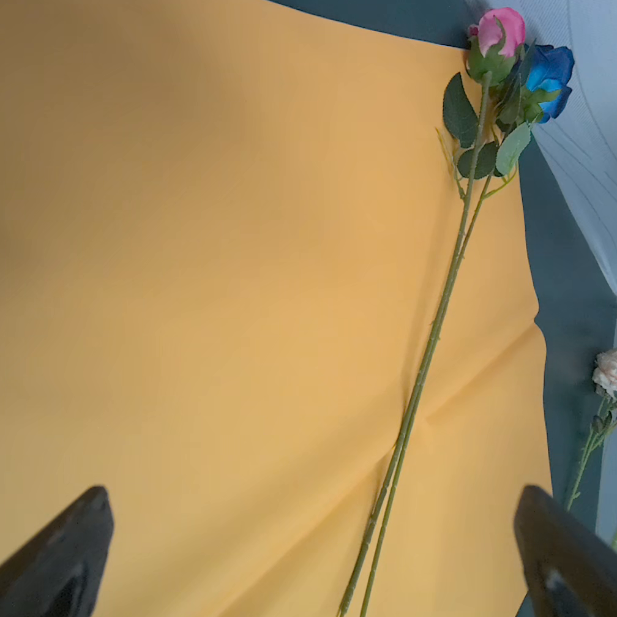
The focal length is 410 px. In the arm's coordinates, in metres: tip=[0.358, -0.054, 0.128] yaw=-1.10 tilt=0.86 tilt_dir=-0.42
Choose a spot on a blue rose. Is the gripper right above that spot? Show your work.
Blue rose: at (553, 62)
Going straight down, the gripper lands at: (130, 412)
Offset right in the picture ≈ 0.334 m
Offset up in the picture ≈ 0.242 m
Picture right, in the arm's axes = (cos(yaw), sin(yaw)) = (cos(-1.10), sin(-1.10)) = (0.454, -0.891)
Picture up, in the arm's axes = (-sin(yaw), cos(yaw)) = (0.891, 0.454)
Move = offset right · picture right + offset up · picture up = 0.334 · (0.454, -0.891) + 0.242 · (0.891, 0.454) = (0.367, -0.188) m
New position = tip + move = (0.358, -0.054) + (0.367, -0.188) = (0.725, -0.242) m
Length of the move = √(0.367² + (-0.188)²) = 0.412 m
Lined up (within 0.02 m)? 0.412 ≥ 0.02, so no
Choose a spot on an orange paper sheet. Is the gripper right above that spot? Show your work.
Orange paper sheet: at (95, 202)
Going straight down, the gripper lands at: (130, 412)
Offset right in the picture ≈ -0.016 m
Offset up in the picture ≈ 0.085 m
Picture right, in the arm's axes = (cos(yaw), sin(yaw)) = (cos(-1.10), sin(-1.10)) = (0.454, -0.891)
Picture up, in the arm's axes = (-sin(yaw), cos(yaw)) = (0.891, 0.454)
Move = offset right · picture right + offset up · picture up = -0.016 · (0.454, -0.891) + 0.085 · (0.891, 0.454) = (0.068, 0.053) m
New position = tip + move = (0.358, -0.054) + (0.068, 0.053) = (0.426, -0.001) m
Length of the move = √(0.068² + 0.053²) = 0.086 m
Lined up (within 0.02 m)? 0.086 ≥ 0.02, so no
